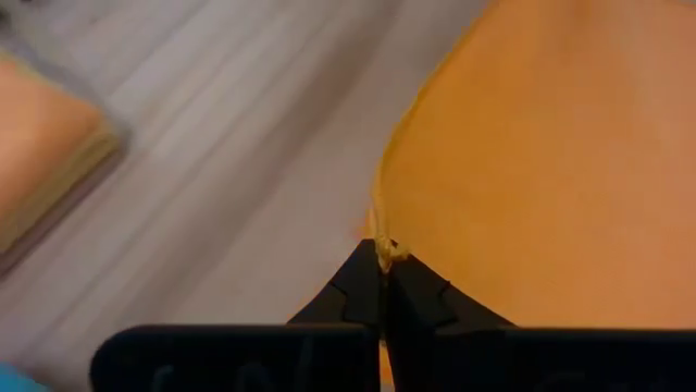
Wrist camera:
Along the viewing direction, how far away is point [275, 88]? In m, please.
0.234
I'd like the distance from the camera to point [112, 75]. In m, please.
0.247
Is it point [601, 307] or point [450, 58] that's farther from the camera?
point [450, 58]
